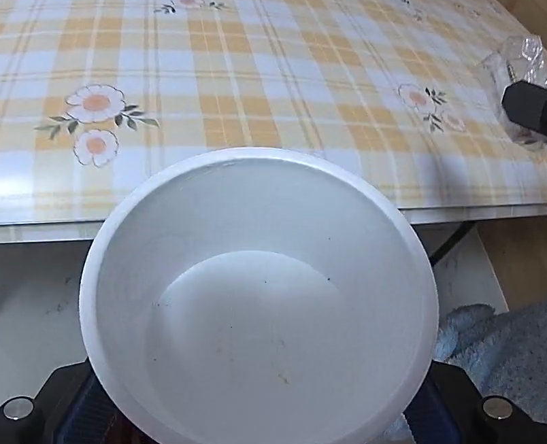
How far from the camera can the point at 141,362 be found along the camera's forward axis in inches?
3.91

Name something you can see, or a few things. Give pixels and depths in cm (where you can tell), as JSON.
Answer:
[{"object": "wrapper", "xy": [518, 62], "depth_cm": 15.1}, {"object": "blue fluffy mat", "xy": [532, 361]}, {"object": "wide white paper bowl", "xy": [258, 306], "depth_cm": 12.2}, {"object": "yellow plaid cloth", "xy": [151, 35], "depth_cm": 30.2}]

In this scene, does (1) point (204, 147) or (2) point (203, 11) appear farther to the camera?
(2) point (203, 11)

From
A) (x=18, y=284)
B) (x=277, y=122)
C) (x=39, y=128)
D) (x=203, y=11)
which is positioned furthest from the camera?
(x=18, y=284)

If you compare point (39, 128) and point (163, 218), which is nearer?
point (163, 218)

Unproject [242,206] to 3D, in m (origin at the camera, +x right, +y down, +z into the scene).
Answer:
(-0.009, -0.005, 0.126)

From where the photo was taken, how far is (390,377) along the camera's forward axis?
0.090 meters

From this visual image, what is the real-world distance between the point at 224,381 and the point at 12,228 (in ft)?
0.585

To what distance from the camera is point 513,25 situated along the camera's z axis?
640mm

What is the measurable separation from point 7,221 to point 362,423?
0.708 feet

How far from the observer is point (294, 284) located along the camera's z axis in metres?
0.127

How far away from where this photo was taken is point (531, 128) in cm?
14.6

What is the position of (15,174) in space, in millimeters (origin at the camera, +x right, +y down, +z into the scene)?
(-148, -27, 207)

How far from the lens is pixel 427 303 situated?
96 millimetres

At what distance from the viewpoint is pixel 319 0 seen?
41.6 cm

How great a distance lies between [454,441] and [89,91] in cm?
27.4

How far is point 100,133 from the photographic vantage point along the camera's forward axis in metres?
0.233

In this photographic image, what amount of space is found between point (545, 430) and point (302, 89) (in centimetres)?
28.3
